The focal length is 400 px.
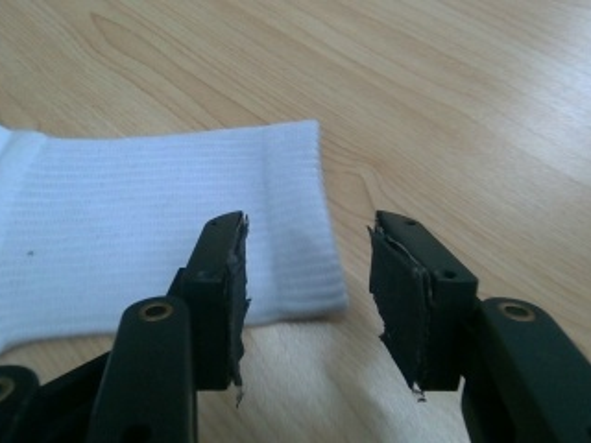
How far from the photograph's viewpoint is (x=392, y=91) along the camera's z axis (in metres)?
0.168

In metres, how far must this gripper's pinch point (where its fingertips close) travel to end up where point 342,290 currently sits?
0.023

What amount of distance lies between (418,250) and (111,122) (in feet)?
0.411

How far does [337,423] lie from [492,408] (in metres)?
0.055

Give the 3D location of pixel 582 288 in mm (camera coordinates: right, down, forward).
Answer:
(94, 22, 136)

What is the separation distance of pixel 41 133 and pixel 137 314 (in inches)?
4.52

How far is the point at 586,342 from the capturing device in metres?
0.128

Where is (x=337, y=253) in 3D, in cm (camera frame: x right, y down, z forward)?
(1.3, 1.1, 13.3)

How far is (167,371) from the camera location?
5.5 centimetres

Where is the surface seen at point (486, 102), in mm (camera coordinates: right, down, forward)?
(79, -49, 169)

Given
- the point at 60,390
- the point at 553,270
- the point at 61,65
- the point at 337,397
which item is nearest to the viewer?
the point at 60,390

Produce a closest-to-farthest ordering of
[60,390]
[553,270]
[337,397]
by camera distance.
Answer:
[60,390] < [337,397] < [553,270]

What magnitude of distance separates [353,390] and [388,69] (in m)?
0.130

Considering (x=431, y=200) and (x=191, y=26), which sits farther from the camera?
(x=191, y=26)

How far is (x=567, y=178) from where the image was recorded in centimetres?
15.5

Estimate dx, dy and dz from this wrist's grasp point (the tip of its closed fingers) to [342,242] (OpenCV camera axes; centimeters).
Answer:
(1.3, 0.1, 2.3)

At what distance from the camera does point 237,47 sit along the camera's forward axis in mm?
173

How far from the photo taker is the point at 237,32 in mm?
177

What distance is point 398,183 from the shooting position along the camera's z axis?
0.486 ft

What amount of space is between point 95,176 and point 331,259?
0.283ft

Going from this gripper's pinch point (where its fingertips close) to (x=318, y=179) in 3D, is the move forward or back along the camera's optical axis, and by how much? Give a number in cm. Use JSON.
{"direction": "forward", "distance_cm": 3.1}

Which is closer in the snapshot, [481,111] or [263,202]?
[263,202]

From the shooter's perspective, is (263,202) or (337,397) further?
(263,202)

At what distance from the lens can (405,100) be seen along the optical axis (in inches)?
6.56

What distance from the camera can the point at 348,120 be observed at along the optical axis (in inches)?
6.27

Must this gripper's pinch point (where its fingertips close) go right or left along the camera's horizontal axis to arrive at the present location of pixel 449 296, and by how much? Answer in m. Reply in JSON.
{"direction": "right", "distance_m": 0.024}

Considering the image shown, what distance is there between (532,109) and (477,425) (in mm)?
145
